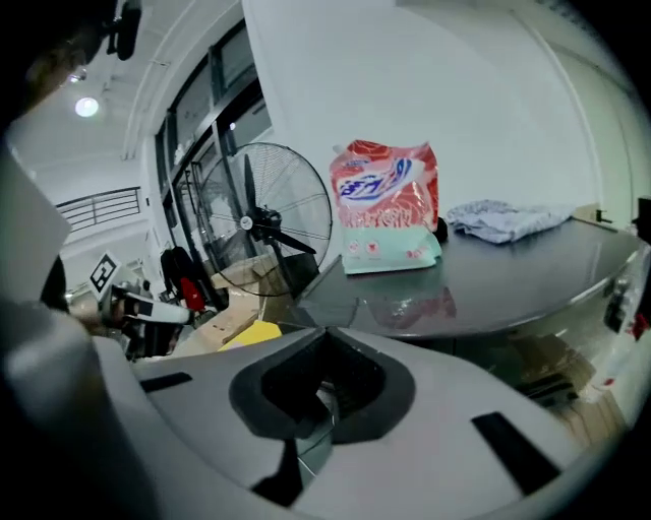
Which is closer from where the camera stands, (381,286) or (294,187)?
(381,286)

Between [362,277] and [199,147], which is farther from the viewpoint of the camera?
[199,147]

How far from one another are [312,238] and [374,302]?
0.583 meters

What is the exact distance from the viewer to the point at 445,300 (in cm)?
13.1

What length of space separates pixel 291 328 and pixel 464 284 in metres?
0.215

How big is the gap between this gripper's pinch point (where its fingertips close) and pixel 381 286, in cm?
12.7

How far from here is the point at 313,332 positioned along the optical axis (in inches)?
3.82

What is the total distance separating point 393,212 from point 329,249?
2.378 ft

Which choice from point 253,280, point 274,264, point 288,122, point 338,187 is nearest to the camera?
point 338,187

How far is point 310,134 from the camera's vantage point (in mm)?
773

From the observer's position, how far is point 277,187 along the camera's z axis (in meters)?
0.771

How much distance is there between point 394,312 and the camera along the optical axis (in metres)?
0.147

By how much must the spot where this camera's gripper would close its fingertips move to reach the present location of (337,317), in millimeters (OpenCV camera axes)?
(18, 20, 66)

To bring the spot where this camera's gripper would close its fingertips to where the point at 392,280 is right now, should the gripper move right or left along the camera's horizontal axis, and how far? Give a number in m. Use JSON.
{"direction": "right", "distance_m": 0.099}

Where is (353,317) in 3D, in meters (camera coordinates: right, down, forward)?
(0.029, 0.070, 0.164)

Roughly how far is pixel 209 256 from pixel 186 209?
0.993 metres

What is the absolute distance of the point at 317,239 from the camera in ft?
2.351

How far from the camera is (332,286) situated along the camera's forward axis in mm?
255

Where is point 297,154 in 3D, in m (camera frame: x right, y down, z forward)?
(-0.137, -0.461, 0.623)

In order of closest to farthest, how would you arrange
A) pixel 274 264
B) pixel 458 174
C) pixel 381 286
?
pixel 381 286
pixel 458 174
pixel 274 264

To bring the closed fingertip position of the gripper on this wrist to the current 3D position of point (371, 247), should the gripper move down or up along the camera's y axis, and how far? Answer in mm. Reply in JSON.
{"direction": "up", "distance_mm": 66}

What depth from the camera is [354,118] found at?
667 mm

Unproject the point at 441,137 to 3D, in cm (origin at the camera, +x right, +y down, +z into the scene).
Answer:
(57.6, -59.6, 55.0)

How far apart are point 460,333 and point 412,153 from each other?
0.869 feet

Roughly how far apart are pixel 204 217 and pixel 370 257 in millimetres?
2454

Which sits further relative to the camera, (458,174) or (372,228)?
(458,174)

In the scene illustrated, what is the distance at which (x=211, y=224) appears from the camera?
184.0 centimetres
